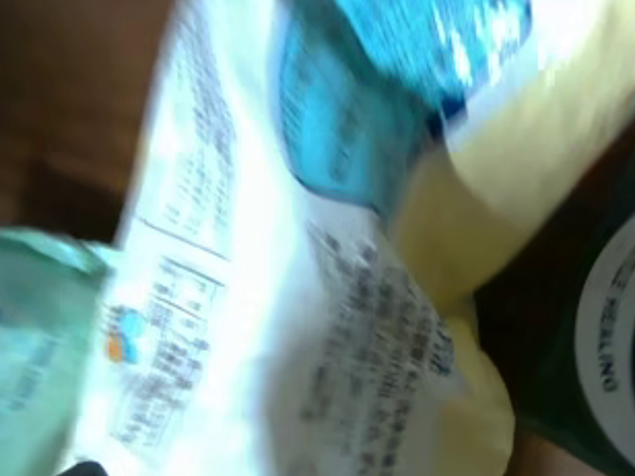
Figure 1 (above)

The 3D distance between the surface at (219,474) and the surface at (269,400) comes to 0.7 inches.
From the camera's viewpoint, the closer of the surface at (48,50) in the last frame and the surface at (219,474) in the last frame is the surface at (219,474) in the last frame.
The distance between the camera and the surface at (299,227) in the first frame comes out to 4.4 inches.
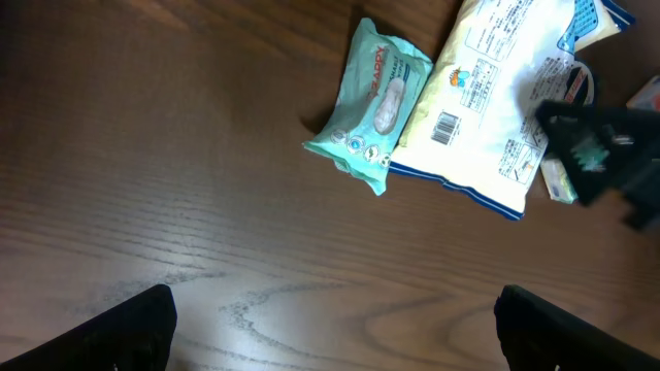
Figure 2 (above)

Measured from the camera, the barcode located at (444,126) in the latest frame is 10.5 inches away.
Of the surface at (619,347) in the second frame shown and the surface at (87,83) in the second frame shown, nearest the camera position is the surface at (619,347) in the second frame shown.
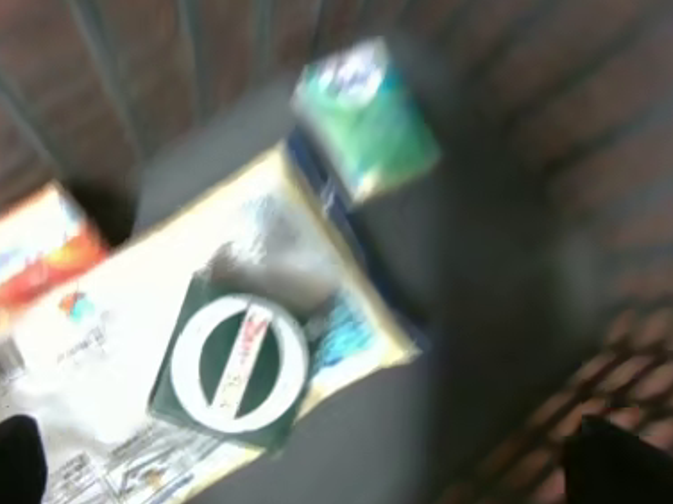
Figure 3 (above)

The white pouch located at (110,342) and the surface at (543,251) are 9.4 inches apart.
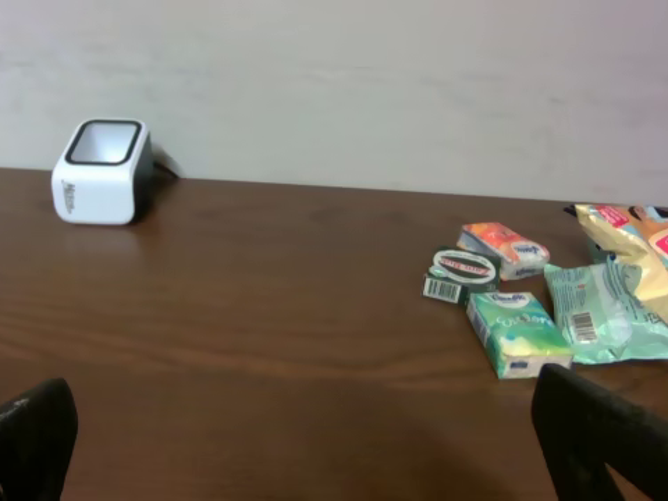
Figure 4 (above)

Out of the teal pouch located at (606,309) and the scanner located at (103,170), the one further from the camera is the scanner.
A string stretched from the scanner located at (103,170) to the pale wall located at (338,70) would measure 11.5 inches.
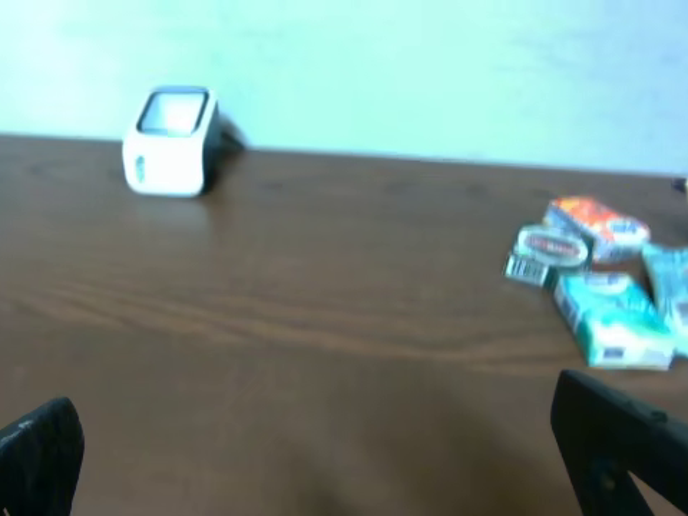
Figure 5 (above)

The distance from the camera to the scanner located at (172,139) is 18.3 inches.
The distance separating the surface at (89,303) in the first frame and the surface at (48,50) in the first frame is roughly 4.3 inches.
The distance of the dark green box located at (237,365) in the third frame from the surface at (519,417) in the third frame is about 6.5 inches.
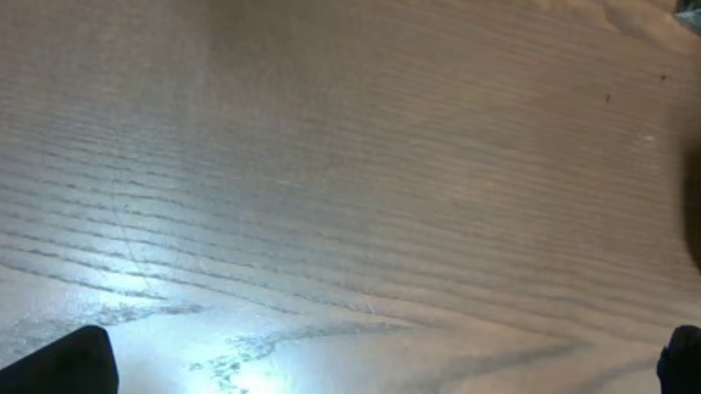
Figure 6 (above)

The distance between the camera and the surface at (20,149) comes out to 10.0 inches.
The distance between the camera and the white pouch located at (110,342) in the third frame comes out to 9.9 inches.
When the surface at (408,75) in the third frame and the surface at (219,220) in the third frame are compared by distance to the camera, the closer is the surface at (219,220) in the third frame.
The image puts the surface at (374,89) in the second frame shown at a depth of 9.8 inches.
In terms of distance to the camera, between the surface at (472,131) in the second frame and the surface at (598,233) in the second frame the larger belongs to the surface at (598,233) in the second frame.
